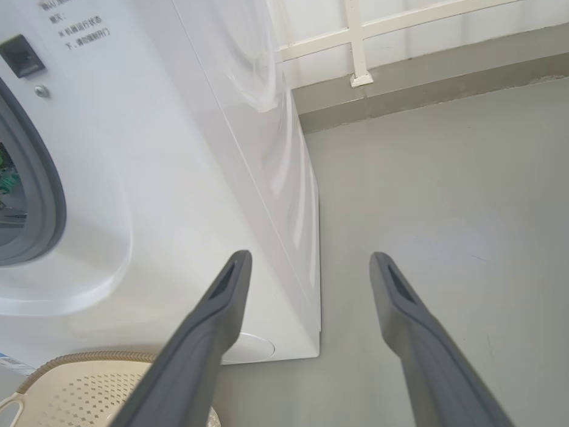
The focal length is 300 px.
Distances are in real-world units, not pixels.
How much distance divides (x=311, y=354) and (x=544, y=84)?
31.08 inches

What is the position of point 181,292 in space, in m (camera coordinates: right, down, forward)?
(-0.096, 0.075, 0.288)

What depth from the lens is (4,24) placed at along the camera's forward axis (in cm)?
15.2

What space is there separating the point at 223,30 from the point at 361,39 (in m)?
0.589

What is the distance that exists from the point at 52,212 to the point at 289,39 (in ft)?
2.160

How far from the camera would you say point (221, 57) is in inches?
8.50

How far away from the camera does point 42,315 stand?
340mm

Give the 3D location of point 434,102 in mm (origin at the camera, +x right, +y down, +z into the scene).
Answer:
(370, -275, 709)

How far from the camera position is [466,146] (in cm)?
58.4

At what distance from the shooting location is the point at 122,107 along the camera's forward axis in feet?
0.537

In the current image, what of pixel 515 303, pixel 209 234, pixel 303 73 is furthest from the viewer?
pixel 303 73

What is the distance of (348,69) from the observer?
784 mm

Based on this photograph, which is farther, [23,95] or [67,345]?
[67,345]

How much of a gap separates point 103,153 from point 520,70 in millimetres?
855

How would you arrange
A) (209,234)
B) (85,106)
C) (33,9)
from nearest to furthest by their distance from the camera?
(33,9) → (85,106) → (209,234)

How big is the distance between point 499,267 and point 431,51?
24.81 inches

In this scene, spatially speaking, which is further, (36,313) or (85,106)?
(36,313)

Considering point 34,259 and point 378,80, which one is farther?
point 378,80

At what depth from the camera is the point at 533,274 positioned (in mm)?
378

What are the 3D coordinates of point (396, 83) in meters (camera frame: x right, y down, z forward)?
(0.281, -0.324, 0.725)

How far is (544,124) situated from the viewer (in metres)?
0.557

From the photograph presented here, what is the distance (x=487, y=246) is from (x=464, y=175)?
6.55 inches

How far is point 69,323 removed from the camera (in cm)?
34.9
